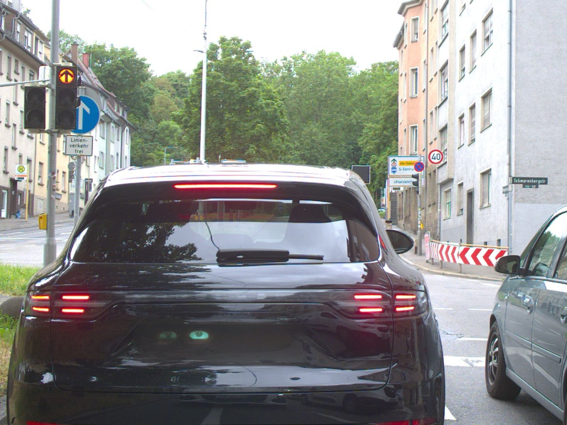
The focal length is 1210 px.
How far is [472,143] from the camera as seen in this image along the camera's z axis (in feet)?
160

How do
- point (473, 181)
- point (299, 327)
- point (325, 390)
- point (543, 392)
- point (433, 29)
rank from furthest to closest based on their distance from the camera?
point (433, 29) → point (473, 181) → point (543, 392) → point (325, 390) → point (299, 327)

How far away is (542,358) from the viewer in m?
7.83

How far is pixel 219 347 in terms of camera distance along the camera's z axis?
16.1 ft

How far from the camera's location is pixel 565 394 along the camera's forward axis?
725 centimetres

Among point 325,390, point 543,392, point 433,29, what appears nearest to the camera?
point 325,390

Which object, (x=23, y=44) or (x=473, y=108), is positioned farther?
(x=23, y=44)

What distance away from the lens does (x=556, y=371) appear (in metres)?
7.24

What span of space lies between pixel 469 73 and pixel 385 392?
148ft

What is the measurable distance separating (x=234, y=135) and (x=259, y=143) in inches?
122

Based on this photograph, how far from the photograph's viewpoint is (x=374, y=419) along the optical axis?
4.90 meters

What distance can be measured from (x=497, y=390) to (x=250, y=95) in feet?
172

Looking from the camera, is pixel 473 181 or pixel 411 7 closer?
pixel 473 181

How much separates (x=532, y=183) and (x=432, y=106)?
2788 centimetres

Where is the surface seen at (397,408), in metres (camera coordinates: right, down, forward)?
(0.46, 0.79, 4.91)

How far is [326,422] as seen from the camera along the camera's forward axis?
482 cm

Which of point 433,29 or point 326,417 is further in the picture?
point 433,29

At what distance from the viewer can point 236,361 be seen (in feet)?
16.1

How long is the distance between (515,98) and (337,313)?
3427 cm

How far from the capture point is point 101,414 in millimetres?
4948

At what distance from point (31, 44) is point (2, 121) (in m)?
6.58

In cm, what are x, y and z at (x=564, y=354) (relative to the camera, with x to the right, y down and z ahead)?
(168, 85, 727)

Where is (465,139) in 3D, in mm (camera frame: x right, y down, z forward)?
(7514, -2977, 50019)
